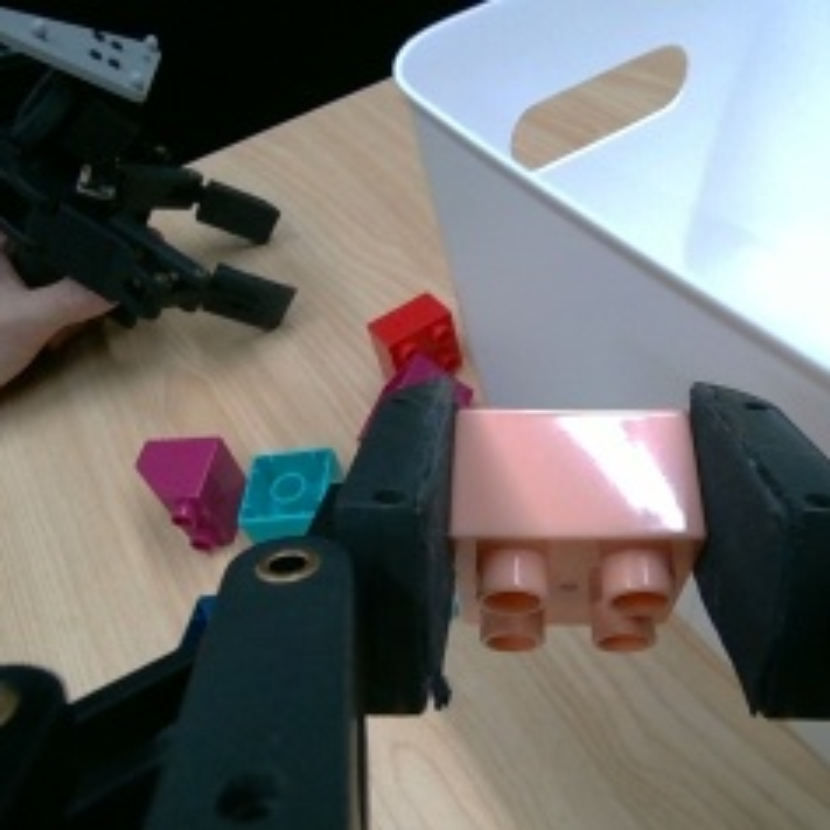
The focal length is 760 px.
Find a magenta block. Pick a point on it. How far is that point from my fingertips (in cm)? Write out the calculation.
Where the fingertips would meet: at (569, 464), depth ≈ 11.2 cm
Magenta block: at (187, 467), depth ≈ 28.1 cm
Forward = object depth - fingertip depth = 28.1 - 11.2 = 16.9 cm
Right of the fingertips ≈ -12.8 cm
Down from the fingertips ≈ 1.1 cm
Distance = √(forward² + right² + down²) = √(16.9² + (-12.8)² + 1.1²) = 21.2 cm
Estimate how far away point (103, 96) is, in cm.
31.1
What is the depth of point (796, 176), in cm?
31.9
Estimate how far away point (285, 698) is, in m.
0.06
